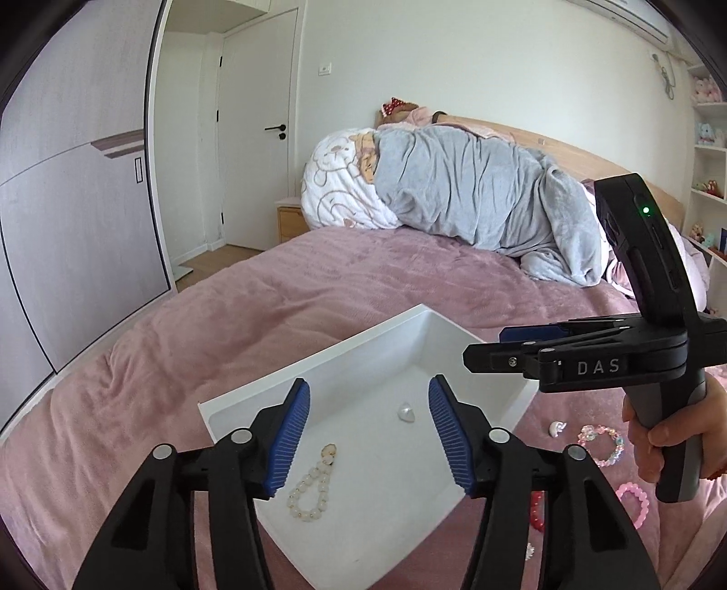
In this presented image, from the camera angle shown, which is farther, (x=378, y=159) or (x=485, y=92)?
(x=485, y=92)

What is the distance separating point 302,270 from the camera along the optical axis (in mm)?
594

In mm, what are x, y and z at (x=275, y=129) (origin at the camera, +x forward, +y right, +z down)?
(1568, -638, -1288)

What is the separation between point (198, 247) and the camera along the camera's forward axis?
212.2 cm

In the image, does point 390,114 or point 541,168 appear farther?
point 390,114

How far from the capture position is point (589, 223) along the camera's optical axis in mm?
586

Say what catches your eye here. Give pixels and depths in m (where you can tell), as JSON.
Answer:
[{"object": "multicolour bead bracelet", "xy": [600, 445]}, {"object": "small pearly pendant", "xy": [407, 413], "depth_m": 0.326}, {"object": "red bracelet", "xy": [535, 515]}, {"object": "pink bedspread", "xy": [255, 318], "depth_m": 0.435}, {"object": "white bin", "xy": [318, 359], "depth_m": 0.260}, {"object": "little silver charm", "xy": [557, 427], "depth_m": 0.287}]

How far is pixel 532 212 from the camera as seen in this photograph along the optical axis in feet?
2.40

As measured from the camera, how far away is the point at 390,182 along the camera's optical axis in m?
0.83

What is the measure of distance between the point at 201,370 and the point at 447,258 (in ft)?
2.27

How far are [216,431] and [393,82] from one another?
170.6cm

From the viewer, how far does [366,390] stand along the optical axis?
341 mm

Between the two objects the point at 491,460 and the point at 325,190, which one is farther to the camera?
the point at 325,190

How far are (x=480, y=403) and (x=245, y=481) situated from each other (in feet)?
1.09

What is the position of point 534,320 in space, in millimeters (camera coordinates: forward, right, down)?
(515, 354, 15)

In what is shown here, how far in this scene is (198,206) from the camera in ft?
6.44

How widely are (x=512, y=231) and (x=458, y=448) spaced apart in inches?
35.66

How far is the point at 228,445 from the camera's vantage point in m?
0.07
